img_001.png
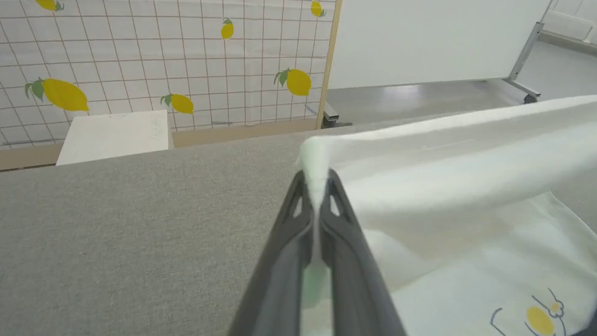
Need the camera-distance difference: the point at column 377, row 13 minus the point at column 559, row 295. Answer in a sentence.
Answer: Compared with the point at column 559, row 295, the point at column 377, row 13 is farther from the lens by 75.7 cm.
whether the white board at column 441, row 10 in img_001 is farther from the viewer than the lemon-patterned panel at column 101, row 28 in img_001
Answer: Yes
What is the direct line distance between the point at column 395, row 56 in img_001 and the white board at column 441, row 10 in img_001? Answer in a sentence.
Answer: Going straight from the point at column 395, row 56 in img_001 to the white board at column 441, row 10 in img_001 covers 23.3 cm.
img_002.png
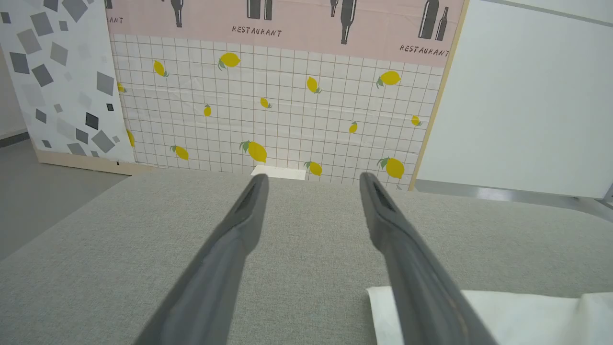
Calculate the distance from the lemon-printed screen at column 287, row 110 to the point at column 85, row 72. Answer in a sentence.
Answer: distance from the lemon-printed screen at column 287, row 110 to the point at column 85, row 72 is roughly 83.7 cm
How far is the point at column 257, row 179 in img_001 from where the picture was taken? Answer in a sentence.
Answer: Seen from the camera, the point at column 257, row 179 in img_001 lies at a depth of 34.3 cm.
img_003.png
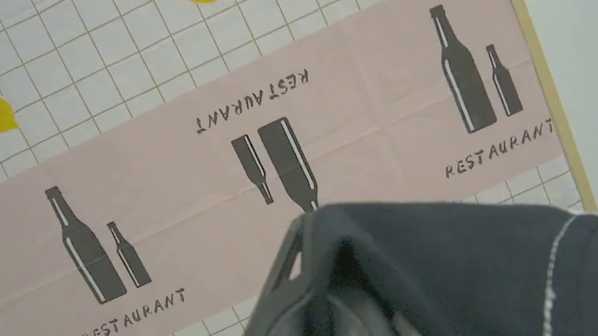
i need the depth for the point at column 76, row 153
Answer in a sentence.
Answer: The camera is separated from the point at column 76, row 153 by 58.1 cm.
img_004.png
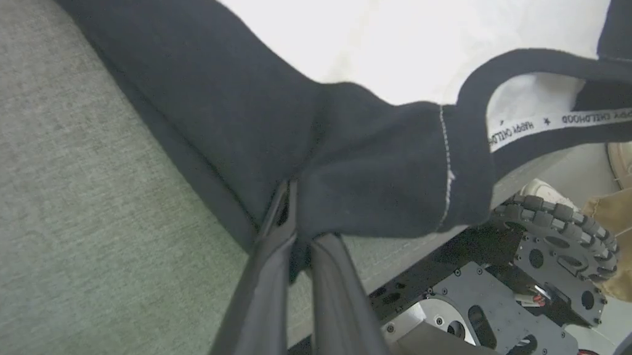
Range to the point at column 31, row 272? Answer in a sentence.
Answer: Relative to the camera, the point at column 31, row 272 sits at a depth of 9.8 cm.
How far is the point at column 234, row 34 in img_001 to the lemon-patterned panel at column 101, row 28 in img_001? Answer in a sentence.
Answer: The estimated distance from the lemon-patterned panel at column 101, row 28 in img_001 to the point at column 234, row 34 in img_001 is 29.4 cm.
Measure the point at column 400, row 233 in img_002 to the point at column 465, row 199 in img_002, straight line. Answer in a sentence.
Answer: The estimated distance from the point at column 465, row 199 in img_002 to the point at column 400, row 233 in img_002 is 51.5 cm.
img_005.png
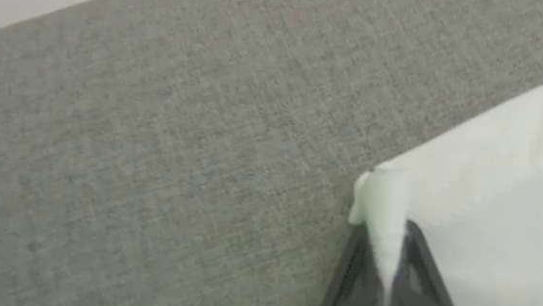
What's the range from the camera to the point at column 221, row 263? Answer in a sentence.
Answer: Looking through the camera, the point at column 221, row 263 is about 9.9 cm away.
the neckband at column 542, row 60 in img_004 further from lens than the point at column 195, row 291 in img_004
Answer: Yes
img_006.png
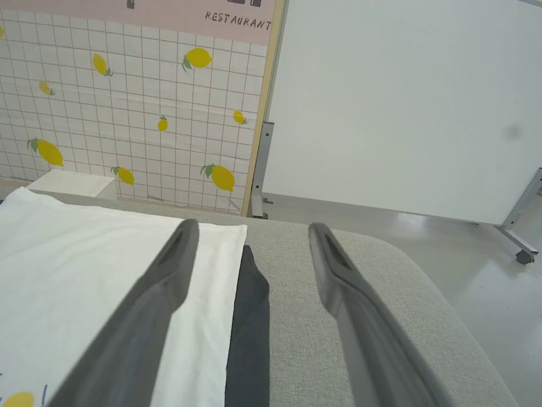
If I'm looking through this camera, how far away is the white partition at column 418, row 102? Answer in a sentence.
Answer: The white partition at column 418, row 102 is at a depth of 102.3 cm.
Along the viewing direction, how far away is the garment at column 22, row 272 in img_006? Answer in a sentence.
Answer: The range from the camera to the garment at column 22, row 272 in img_006 is 26.9 cm.
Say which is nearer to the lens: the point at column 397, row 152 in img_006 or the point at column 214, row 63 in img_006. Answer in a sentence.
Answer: Between the point at column 397, row 152 in img_006 and the point at column 214, row 63 in img_006, the one closer to the camera is the point at column 214, row 63 in img_006.
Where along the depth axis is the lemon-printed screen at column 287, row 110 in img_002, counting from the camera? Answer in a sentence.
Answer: The lemon-printed screen at column 287, row 110 in img_002 appears at a camera distance of 94.5 cm.
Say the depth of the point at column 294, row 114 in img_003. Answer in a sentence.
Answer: In camera coordinates, the point at column 294, row 114 in img_003 has a depth of 58.9 cm.
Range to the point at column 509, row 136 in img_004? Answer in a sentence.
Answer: The depth of the point at column 509, row 136 in img_004 is 17.9 cm.
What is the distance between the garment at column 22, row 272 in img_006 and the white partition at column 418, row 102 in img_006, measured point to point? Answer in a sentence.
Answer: The distance of the garment at column 22, row 272 in img_006 from the white partition at column 418, row 102 in img_006 is about 116.9 cm.
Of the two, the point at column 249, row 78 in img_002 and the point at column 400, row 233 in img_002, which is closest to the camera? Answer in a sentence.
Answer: The point at column 249, row 78 in img_002 and the point at column 400, row 233 in img_002 differ in depth, and the closer of them is the point at column 400, row 233 in img_002.
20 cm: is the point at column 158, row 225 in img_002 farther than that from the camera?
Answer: Yes
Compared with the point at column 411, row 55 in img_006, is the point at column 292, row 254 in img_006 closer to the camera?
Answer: Yes
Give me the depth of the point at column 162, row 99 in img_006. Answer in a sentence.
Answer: The point at column 162, row 99 in img_006 sits 80.3 cm from the camera.
